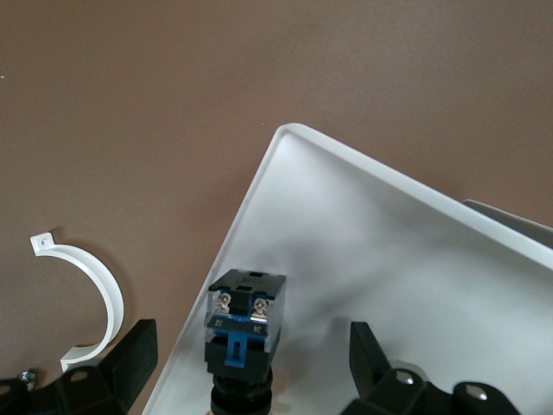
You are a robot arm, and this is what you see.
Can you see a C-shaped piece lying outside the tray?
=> Yes, on the left.
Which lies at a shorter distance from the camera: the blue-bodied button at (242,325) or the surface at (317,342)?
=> blue-bodied button at (242,325)
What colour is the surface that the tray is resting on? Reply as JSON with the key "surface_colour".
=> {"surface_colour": "brown"}
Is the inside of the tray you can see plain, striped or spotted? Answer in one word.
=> Plain
